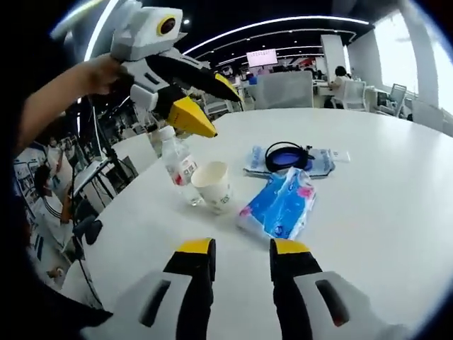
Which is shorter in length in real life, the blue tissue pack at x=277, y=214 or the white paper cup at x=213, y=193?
the white paper cup
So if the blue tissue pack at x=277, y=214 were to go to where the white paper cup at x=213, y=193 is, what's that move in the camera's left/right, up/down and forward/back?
left: 4.2 inches, up: 1.3 inches, forward: 0.8 inches
